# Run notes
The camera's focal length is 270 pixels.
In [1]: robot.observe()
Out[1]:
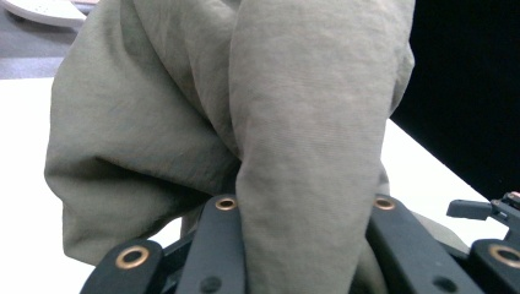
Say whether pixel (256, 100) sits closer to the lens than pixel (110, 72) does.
yes
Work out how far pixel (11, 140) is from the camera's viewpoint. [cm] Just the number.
26.9
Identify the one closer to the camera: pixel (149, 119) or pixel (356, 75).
pixel (356, 75)
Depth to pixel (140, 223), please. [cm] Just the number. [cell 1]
11.0
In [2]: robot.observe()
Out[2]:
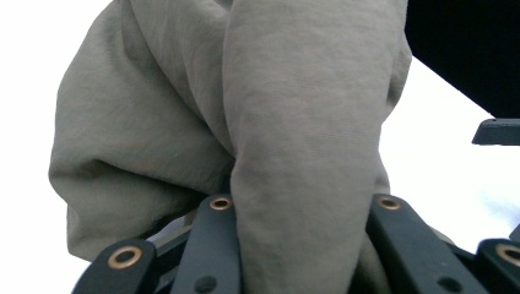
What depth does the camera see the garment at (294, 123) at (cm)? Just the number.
5.9
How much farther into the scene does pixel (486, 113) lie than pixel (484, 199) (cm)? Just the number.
11.8
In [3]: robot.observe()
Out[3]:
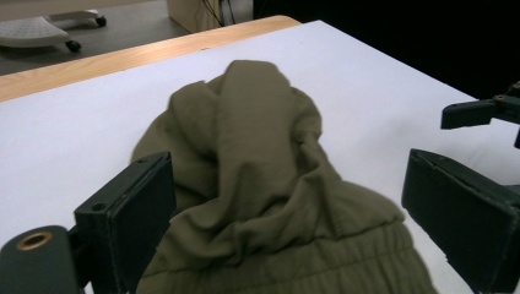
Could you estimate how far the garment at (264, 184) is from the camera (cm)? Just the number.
12.3
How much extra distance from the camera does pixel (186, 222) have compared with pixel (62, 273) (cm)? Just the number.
7.9
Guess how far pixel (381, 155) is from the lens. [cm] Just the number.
29.7
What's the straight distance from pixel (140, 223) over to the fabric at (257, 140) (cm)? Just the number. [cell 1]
7.6
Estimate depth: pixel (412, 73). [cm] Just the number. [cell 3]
44.4
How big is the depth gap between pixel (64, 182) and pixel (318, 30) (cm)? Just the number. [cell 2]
4.4
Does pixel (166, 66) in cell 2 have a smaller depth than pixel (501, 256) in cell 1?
no
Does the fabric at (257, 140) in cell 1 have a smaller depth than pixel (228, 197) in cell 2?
yes
